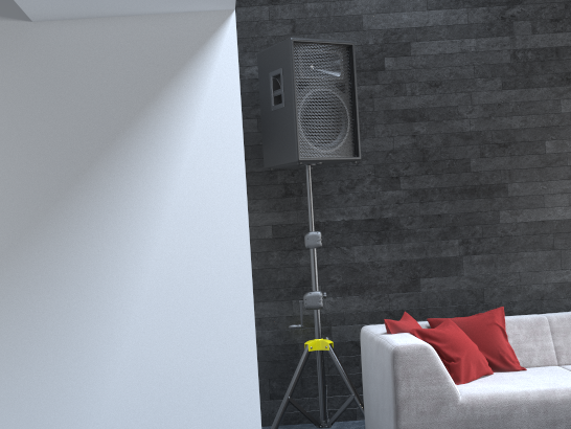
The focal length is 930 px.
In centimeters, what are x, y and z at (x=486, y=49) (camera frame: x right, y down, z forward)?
(126, -103, 597)

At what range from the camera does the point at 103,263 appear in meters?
4.17

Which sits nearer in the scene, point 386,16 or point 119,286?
point 119,286

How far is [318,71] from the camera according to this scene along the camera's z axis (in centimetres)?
528

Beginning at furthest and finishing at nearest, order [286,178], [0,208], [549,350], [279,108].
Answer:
[286,178]
[279,108]
[549,350]
[0,208]

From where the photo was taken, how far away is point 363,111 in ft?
19.4

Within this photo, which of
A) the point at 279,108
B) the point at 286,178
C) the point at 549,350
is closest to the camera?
the point at 549,350

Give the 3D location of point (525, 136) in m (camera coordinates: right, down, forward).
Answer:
(1.51, -0.49, 5.98)

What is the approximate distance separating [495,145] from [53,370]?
320 cm

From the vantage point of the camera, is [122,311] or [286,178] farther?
[286,178]

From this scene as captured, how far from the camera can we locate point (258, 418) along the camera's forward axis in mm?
4208

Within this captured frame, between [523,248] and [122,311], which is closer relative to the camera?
[122,311]

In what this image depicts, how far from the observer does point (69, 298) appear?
13.6 ft

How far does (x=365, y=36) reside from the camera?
5.92 meters

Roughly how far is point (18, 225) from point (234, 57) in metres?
1.24

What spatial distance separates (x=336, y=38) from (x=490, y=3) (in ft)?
3.26

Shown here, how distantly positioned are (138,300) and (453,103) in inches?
106

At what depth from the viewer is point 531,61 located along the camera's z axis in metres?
5.99

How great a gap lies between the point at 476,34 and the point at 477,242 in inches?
51.3

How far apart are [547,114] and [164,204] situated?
289 cm

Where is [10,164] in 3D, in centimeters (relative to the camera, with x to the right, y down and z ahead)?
(-124, -23, 415)

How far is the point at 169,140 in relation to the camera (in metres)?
4.21

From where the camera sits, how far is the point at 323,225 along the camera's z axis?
231 inches
